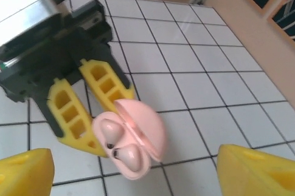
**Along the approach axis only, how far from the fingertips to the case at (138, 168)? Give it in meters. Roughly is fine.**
0.04 meters in the pointing direction.

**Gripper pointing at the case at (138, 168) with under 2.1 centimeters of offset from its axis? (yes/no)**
no

